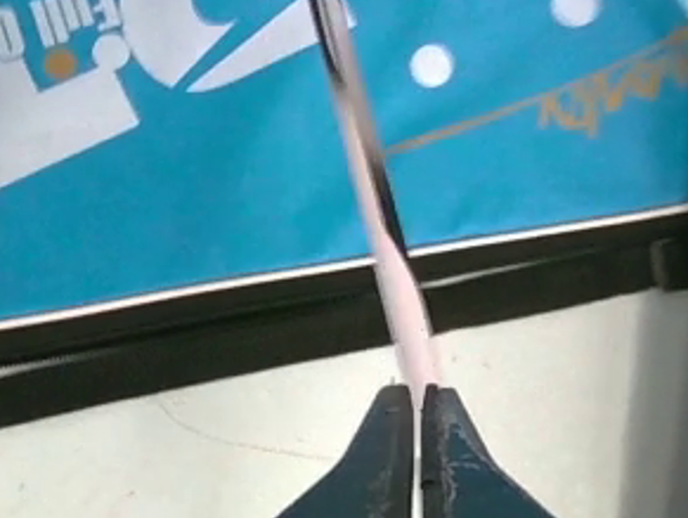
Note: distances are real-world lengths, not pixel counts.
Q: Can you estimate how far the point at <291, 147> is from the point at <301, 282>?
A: My estimate is 5.0 cm.
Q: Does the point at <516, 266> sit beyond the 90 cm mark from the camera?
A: no
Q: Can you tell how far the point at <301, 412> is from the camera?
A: 35.6 cm or so.
